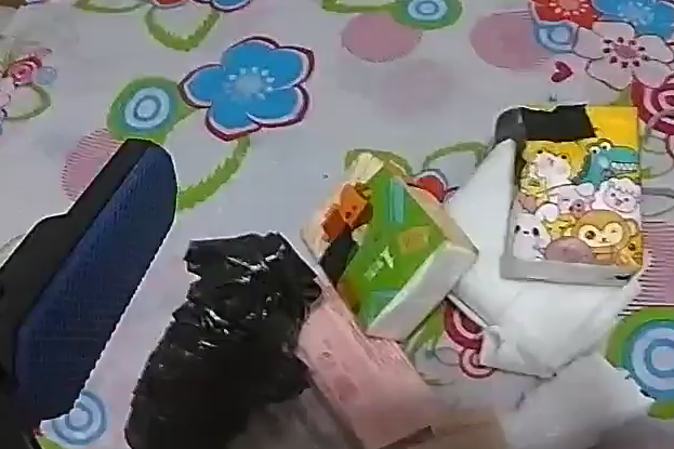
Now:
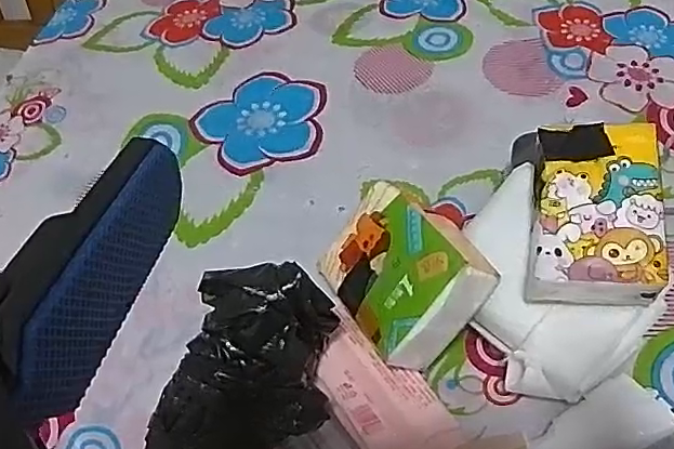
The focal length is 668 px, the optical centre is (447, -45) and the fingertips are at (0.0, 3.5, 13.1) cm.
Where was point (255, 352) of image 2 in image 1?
[238, 322]
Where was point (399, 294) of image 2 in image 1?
[380, 266]
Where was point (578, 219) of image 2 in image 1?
[556, 199]
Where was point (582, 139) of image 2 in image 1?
[564, 119]
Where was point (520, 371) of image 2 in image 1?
[496, 346]
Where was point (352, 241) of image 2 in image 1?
[335, 212]
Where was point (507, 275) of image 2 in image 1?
[486, 251]
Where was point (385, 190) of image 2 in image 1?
[369, 162]
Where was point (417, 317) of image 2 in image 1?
[396, 289]
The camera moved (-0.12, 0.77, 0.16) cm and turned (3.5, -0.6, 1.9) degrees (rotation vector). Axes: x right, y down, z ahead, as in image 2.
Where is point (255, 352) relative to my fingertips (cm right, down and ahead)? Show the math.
Match in image 1: (238, 322)
Lens distortion: too large to triangulate
Depth by eye ≈ 19.2 cm
Right of the camera ≈ -6.6 cm
Down from the camera ≈ 13.6 cm
Offset = (right, down, depth) - fingertips = (-6.6, 13.6, 19.2) - (0.0, 3.5, 13.1) = (-6.6, 10.1, 6.1) cm
Between the fingers? no
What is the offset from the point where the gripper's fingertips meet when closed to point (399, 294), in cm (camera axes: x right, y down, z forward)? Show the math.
Match in image 1: (380, 266)
Lens distortion: too large to triangulate
Depth by eye ≈ 24.1 cm
Right of the camera ≈ -1.9 cm
Down from the camera ≈ 13.5 cm
Offset = (right, down, depth) - fingertips = (-1.9, 13.5, 24.1) - (0.0, 3.5, 13.1) = (-1.9, 10.0, 11.0) cm
Between the fingers? no
